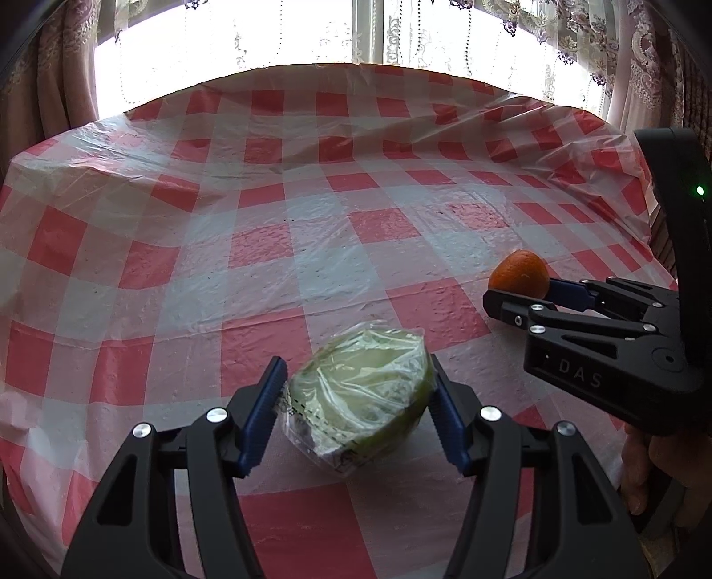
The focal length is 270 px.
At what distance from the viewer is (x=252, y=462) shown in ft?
0.21

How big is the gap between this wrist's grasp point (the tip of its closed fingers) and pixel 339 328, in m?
0.04

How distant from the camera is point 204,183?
0.29 metres

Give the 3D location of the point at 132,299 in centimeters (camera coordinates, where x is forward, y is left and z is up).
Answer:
(17.8, 18.9, -0.5)

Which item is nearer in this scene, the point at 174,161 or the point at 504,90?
the point at 174,161

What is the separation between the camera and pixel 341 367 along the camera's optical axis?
98mm

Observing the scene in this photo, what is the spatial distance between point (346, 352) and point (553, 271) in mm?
223

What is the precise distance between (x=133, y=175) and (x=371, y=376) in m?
0.32

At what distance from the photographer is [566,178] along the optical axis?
14.82 inches

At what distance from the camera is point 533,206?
1.015ft

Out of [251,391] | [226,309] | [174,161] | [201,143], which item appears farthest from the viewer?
[201,143]

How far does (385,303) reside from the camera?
0.18m

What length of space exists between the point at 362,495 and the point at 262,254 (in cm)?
19.0

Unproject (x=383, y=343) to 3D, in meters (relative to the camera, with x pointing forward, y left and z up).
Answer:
(0.103, -0.011, -0.019)

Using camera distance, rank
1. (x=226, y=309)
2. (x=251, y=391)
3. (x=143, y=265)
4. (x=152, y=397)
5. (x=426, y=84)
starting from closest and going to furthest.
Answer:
(x=251, y=391)
(x=152, y=397)
(x=226, y=309)
(x=143, y=265)
(x=426, y=84)

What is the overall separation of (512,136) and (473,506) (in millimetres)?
609

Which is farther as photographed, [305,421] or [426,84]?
[426,84]

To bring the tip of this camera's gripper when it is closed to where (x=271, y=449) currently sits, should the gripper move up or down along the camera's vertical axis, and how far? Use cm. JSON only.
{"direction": "down", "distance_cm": 4.2}

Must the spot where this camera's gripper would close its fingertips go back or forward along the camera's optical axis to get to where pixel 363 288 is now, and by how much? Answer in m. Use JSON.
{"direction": "forward", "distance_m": 0.061}

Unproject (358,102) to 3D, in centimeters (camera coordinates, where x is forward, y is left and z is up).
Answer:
(41.0, -0.6, 34.5)

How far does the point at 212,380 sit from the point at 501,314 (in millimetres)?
173

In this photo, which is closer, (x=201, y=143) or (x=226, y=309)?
(x=226, y=309)

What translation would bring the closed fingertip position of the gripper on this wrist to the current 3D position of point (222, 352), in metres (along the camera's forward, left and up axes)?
(0.022, 0.081, -0.002)

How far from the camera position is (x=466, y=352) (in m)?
0.15

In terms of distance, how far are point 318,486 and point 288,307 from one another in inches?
4.46

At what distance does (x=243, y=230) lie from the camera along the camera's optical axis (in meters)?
0.25

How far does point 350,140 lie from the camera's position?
0.40 meters
